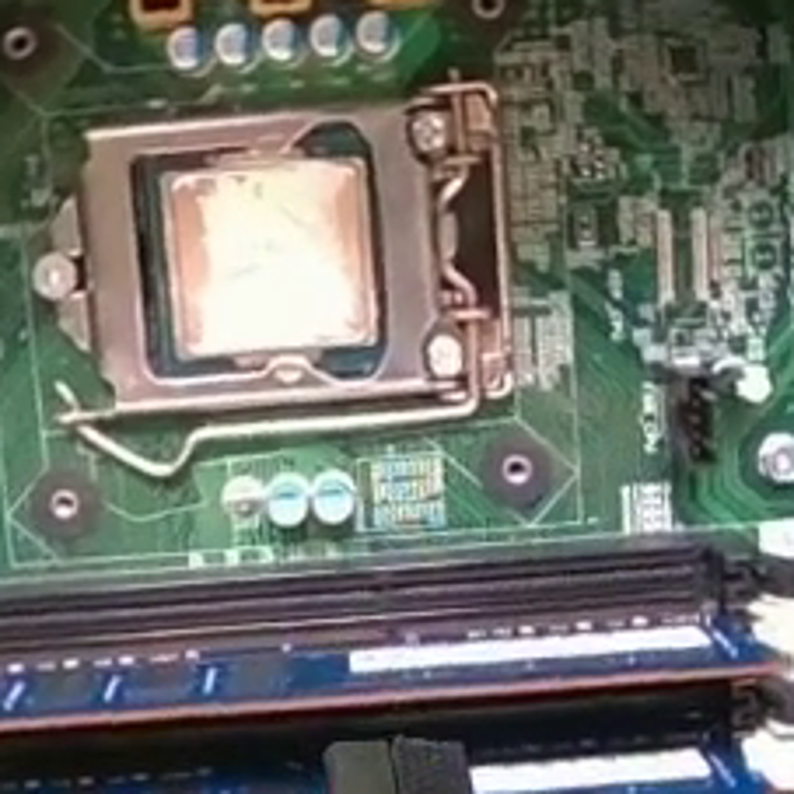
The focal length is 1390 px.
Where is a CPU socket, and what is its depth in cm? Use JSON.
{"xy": [274, 260], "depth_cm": 21.9}
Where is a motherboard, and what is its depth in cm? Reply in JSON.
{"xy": [57, 124], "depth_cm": 22.2}
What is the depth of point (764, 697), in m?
0.22
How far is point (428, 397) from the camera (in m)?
0.22
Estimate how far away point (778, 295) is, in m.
0.22
